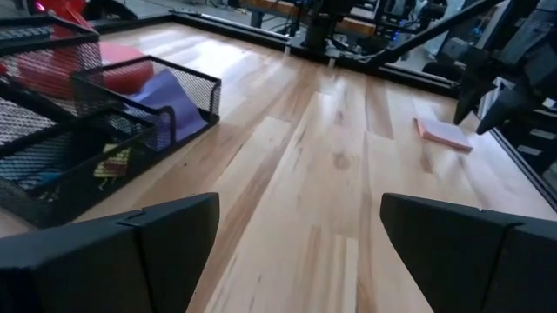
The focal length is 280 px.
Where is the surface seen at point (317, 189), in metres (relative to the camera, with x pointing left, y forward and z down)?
(-0.037, 0.282, 0.030)

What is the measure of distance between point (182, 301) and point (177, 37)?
66.9cm

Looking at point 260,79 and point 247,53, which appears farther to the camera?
point 247,53

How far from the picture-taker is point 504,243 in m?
0.059

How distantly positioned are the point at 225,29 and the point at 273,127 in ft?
1.578

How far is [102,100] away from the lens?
25.6cm

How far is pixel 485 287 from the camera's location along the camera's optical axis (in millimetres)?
63

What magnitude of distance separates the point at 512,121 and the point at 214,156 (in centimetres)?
69.1

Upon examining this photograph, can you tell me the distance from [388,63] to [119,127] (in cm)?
61.5

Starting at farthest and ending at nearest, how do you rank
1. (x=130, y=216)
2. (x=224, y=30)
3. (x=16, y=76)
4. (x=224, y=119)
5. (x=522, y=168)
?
(x=224, y=30) > (x=522, y=168) > (x=224, y=119) > (x=16, y=76) > (x=130, y=216)

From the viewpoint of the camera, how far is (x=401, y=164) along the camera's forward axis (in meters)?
0.353

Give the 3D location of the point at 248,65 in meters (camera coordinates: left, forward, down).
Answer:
(0.064, 0.564, -0.186)

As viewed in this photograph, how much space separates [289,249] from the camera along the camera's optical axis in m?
0.215

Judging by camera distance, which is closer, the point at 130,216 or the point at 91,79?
the point at 130,216

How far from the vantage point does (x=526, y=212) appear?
32.0 centimetres

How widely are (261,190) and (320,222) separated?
0.061 m

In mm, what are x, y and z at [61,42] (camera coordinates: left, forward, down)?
(160, 204, -85)

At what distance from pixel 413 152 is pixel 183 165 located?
0.994 feet

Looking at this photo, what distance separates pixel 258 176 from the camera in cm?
28.0

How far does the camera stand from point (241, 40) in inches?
28.36

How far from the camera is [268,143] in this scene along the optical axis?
336 mm

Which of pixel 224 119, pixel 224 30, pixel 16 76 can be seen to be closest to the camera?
pixel 16 76

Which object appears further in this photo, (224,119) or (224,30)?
(224,30)
